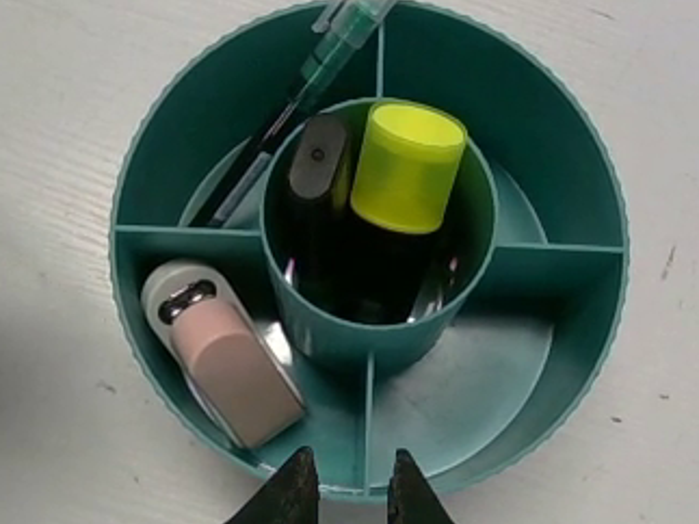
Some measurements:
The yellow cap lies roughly 9.8 cm from the fingertips.
